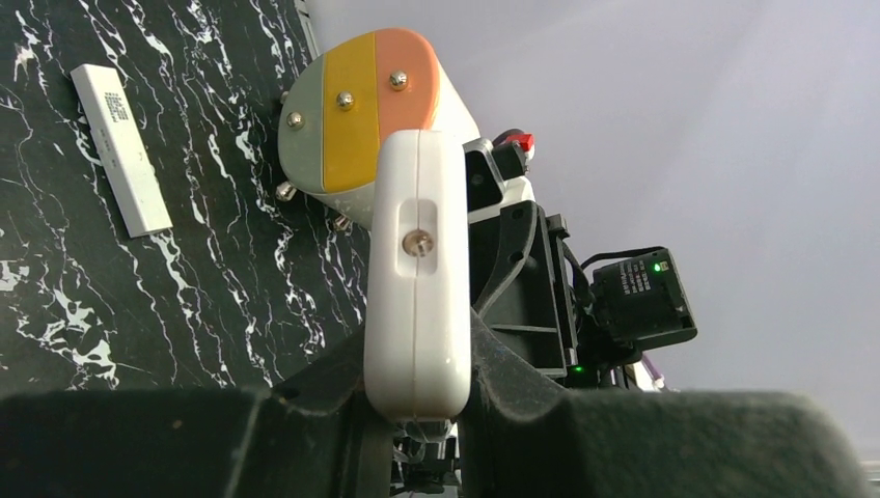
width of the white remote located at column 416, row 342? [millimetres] I'd say 18 millimetres.
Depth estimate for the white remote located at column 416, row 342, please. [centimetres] I'd estimate 7.3 centimetres.
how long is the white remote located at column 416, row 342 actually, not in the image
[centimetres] Around 5.5 centimetres long.
